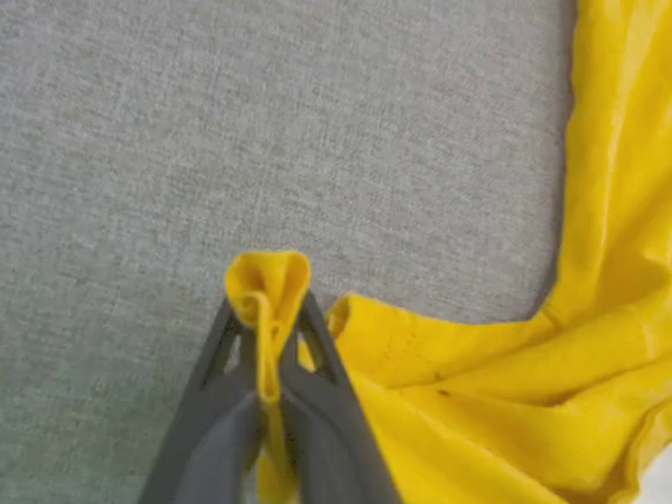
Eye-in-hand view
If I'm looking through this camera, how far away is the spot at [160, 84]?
13.5 centimeters
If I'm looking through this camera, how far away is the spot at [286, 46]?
15.6 centimeters
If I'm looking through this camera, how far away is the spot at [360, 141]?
16.0 centimeters
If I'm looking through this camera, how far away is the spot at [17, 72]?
12.0 centimeters
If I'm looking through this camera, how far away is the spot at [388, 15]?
17.6 centimeters
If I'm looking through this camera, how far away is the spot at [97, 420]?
11.4 centimeters
